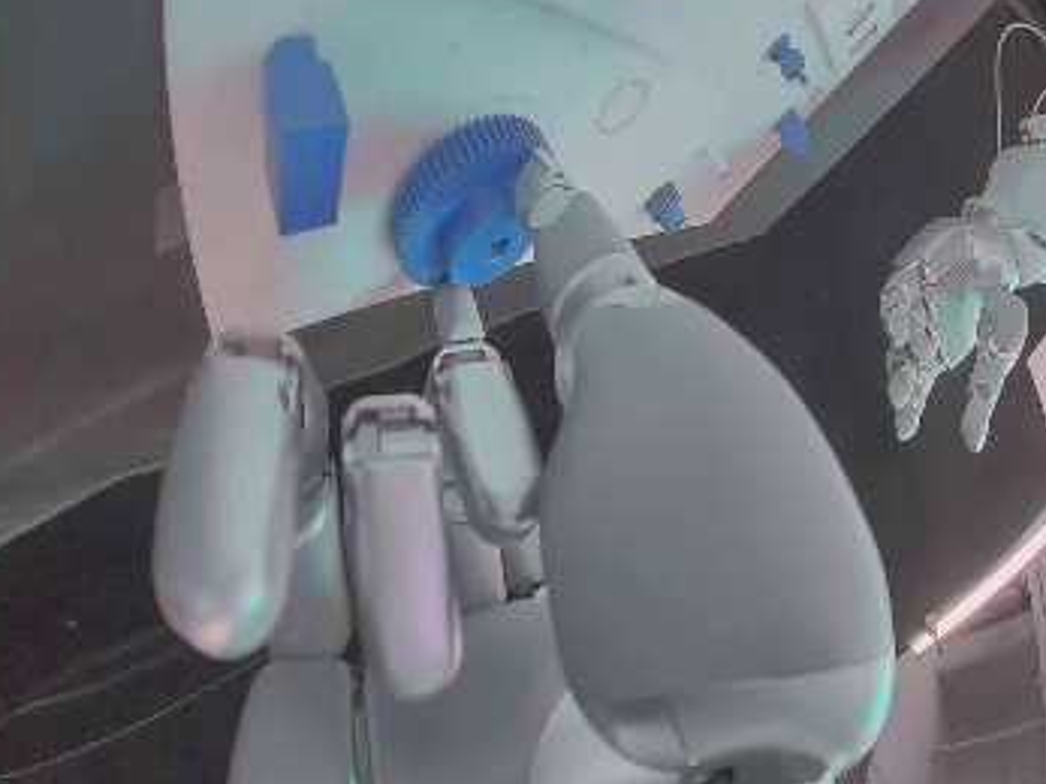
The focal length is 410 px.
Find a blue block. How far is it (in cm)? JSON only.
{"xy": [305, 134], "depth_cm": 5.5}
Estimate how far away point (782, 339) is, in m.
0.866
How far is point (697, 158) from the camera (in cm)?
24.0
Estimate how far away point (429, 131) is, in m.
0.105
